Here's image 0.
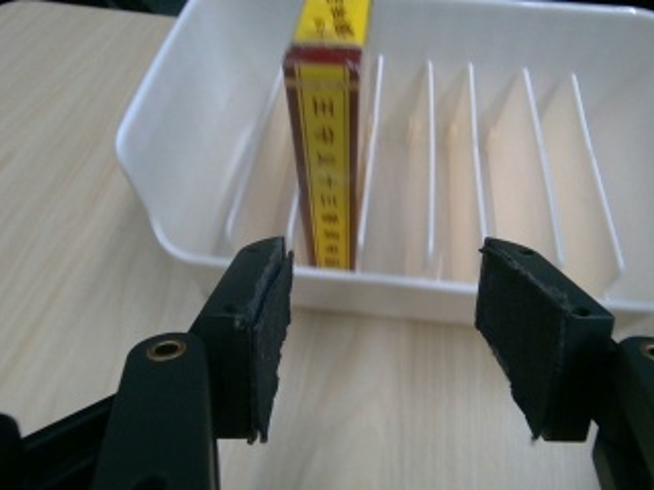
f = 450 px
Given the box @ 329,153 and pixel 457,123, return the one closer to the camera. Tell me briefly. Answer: The box @ 329,153 is the nearer one.
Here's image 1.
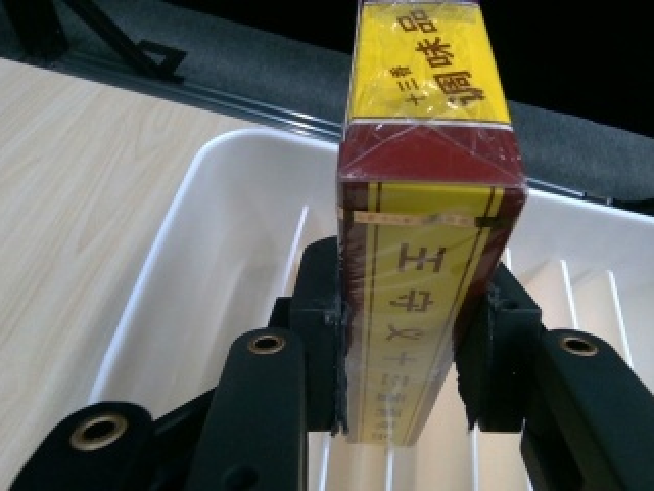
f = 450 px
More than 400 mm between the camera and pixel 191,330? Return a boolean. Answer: False
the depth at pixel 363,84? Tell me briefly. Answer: Close to 71 mm.
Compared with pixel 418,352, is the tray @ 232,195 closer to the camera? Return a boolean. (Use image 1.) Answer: False
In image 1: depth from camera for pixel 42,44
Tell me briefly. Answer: That's 1246 mm.
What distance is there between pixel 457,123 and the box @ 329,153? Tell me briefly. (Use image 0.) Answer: My estimate is 127 mm.
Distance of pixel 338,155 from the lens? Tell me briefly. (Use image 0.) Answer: I'd say 158 mm.
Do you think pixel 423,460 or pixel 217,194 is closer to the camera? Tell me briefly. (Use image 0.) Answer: Pixel 423,460 is the nearer one.
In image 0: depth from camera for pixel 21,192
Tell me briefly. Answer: About 267 mm.
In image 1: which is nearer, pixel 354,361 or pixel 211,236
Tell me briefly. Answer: It looks like pixel 354,361 is nearer.
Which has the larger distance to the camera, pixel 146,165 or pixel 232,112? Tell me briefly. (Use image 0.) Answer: Farther: pixel 232,112
